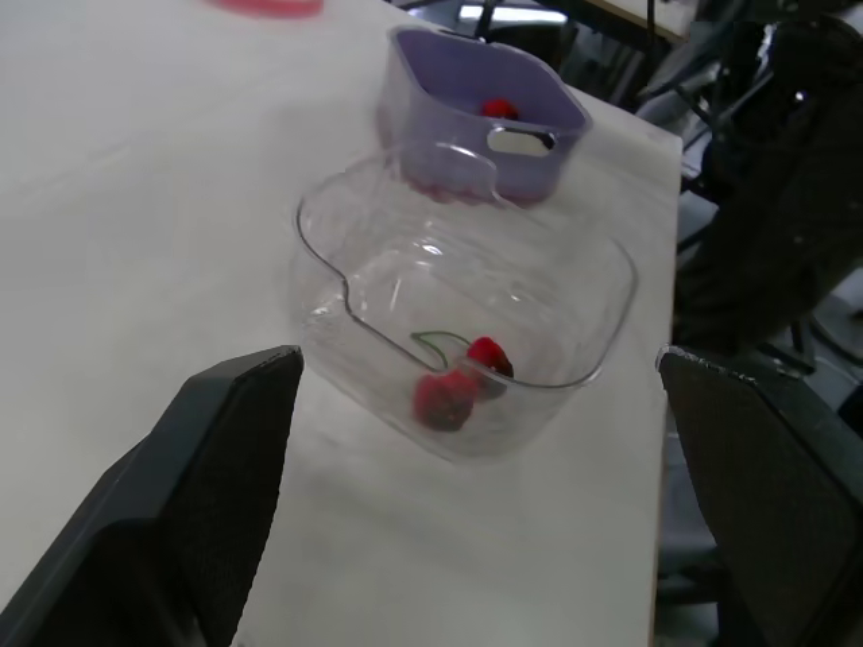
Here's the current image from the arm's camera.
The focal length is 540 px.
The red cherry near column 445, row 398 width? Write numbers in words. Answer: Three centimetres
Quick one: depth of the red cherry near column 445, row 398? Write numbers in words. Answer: Twenty-seven centimetres
